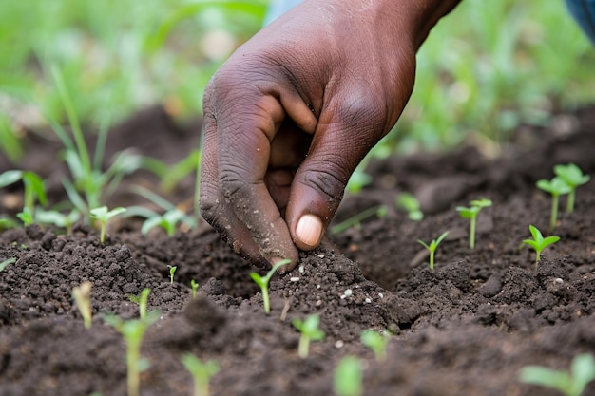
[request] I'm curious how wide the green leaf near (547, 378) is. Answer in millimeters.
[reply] About 6 mm.
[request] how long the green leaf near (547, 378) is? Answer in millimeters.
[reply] About 19 mm.
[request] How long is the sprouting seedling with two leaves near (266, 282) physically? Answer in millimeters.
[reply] About 22 mm.
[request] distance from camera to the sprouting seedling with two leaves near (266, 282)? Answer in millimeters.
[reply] About 461 mm.
